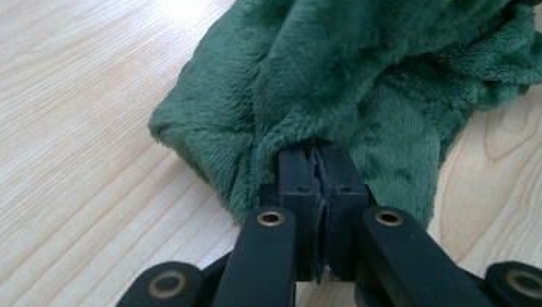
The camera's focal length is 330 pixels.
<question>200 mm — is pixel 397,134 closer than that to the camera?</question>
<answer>Yes.</answer>
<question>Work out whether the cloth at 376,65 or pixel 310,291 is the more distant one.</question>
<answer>Pixel 310,291.</answer>
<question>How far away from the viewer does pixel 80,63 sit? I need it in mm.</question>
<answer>About 178 mm.</answer>
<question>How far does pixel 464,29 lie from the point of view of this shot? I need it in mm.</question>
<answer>About 106 mm.</answer>
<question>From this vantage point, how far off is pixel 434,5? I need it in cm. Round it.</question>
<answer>About 9 cm.</answer>
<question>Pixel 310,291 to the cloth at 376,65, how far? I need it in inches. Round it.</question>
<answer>About 3 in.</answer>
